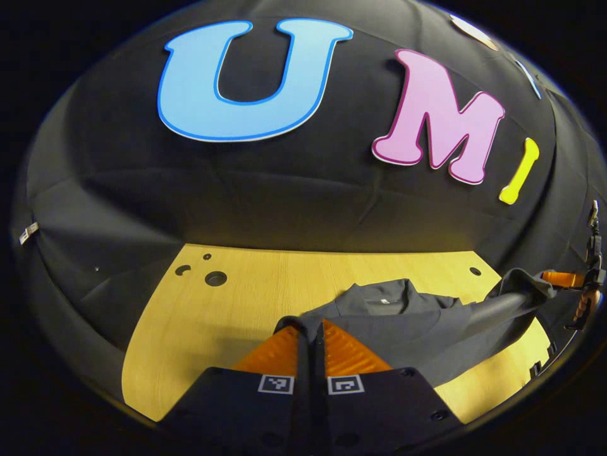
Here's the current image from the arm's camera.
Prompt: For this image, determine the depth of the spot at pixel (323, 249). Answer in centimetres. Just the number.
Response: 52.3

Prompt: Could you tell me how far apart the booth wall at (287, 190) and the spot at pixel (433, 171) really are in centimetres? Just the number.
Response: 32.1

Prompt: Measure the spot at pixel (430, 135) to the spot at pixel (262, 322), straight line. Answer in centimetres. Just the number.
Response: 52.6

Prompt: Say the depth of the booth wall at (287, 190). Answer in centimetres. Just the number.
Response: 38.0

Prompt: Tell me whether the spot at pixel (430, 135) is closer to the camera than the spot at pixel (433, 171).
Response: Yes.

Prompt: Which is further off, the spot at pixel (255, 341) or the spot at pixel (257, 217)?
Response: spot at pixel (257, 217)

